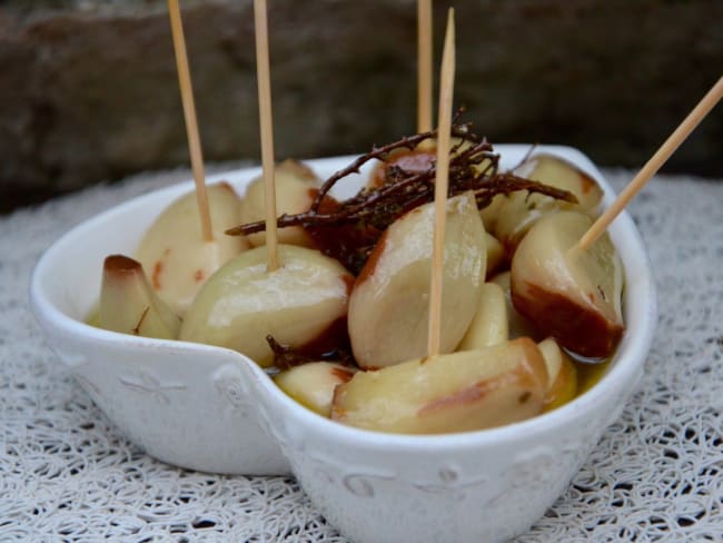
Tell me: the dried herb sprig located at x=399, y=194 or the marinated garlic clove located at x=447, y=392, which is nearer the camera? The nearer to the camera, of the dried herb sprig located at x=399, y=194 and the marinated garlic clove located at x=447, y=392, is the marinated garlic clove.
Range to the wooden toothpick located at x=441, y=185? The wooden toothpick located at x=441, y=185 sits 0.211 m from the camera.
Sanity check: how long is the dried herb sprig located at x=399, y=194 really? The longest visible dimension of the dried herb sprig located at x=399, y=194 is 0.059 m.
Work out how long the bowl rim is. The overall length of the bowl rim works out to 0.095 m.
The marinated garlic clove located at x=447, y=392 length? Tip to tip, the marinated garlic clove located at x=447, y=392 measures about 0.032 m.
